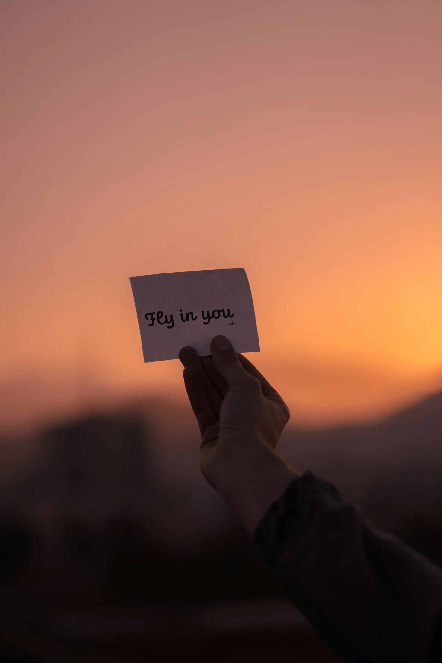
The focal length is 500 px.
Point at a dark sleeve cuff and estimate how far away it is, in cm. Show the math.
Pixel: (291, 516)
Opposite edges: (260, 555), (321, 478)
Size in pixels = sqrt((321 - 260)^2 + (555 - 478)^2) = 98 px
Real size ≈ 8.8 cm
Depth = focal length * real size / size in pixels = 500 * 8.8 / 98 = 44.9 cm
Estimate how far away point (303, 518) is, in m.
0.444
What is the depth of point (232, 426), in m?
0.598
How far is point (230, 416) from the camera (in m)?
0.606
